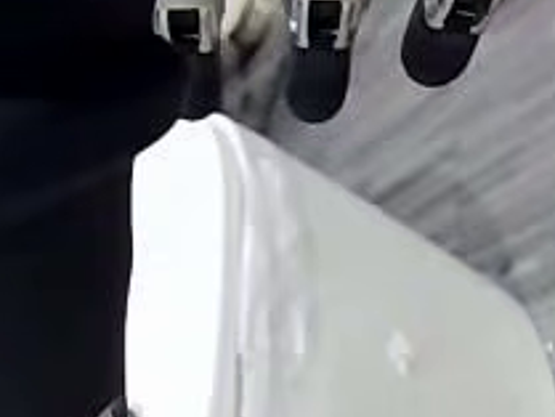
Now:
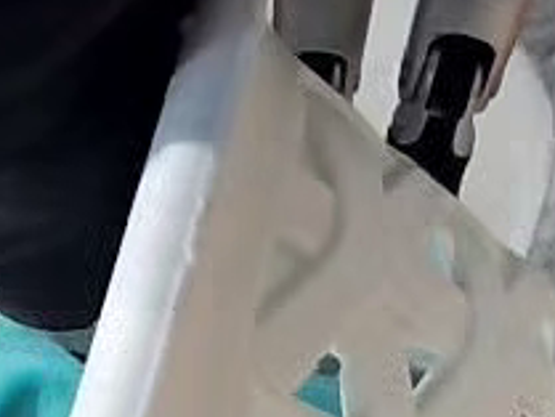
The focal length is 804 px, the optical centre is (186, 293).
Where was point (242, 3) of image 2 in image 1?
moved
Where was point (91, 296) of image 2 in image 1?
on the gripper
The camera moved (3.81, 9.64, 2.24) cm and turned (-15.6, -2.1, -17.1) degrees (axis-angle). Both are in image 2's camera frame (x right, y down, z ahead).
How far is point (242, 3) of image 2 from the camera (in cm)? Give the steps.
Match in image 1: it moved, so can't triangulate
Depth ≈ 6.6 cm
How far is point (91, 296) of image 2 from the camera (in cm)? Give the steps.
Match in image 1: it moves with the camera, so can't triangulate
Depth ≈ 8.3 cm
